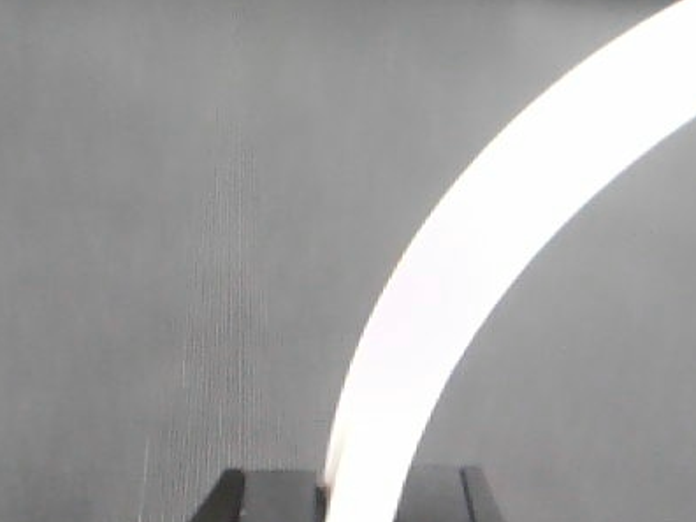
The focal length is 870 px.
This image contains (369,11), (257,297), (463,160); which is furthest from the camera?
(369,11)

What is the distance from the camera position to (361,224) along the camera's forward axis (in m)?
0.565

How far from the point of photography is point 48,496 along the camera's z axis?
0.379 metres

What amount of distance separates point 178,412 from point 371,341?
0.346m

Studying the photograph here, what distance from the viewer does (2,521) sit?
0.367 metres

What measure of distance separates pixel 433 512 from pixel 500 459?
357 millimetres

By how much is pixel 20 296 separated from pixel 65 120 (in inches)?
6.67

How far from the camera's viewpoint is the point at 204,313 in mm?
478

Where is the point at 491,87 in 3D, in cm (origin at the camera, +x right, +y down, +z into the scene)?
(12.0, -14.6, 73.7)

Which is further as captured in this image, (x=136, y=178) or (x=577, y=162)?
(x=136, y=178)

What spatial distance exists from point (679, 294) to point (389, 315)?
526 mm

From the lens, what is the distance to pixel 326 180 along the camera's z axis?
1.952ft

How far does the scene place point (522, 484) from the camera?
0.434m

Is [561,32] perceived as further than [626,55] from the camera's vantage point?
Yes

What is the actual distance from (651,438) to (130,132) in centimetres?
38.1

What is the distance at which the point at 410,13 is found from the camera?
31.63 inches

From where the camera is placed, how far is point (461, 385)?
474 millimetres

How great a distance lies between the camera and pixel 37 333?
44.6 cm

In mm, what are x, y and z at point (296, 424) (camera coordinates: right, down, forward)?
(-26, 82, 434)

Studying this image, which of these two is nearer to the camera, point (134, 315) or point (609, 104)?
point (609, 104)

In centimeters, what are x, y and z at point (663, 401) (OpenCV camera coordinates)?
(18.0, 8.1, 50.0)

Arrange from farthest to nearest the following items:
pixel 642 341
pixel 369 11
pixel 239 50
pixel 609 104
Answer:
pixel 369 11 → pixel 239 50 → pixel 642 341 → pixel 609 104

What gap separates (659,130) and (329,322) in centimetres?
40.8
